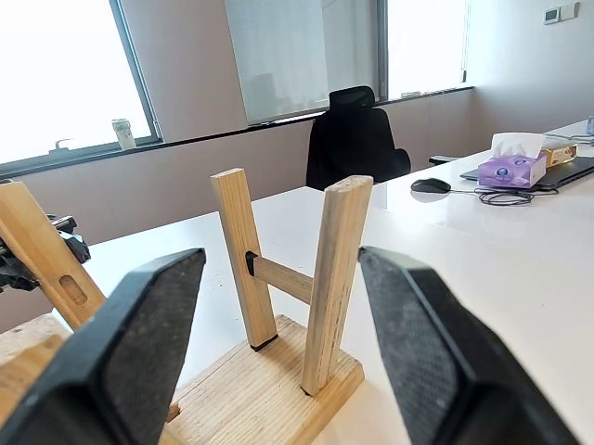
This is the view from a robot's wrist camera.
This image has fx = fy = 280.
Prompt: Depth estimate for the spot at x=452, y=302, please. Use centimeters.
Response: 6.3

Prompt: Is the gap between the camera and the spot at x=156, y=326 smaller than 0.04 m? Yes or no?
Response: no

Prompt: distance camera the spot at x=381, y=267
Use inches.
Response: 3.3

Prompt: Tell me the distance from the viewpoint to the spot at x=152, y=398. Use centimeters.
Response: 6.8

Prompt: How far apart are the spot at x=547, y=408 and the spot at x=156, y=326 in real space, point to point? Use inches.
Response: 3.1

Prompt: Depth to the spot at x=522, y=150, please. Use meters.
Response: 0.684

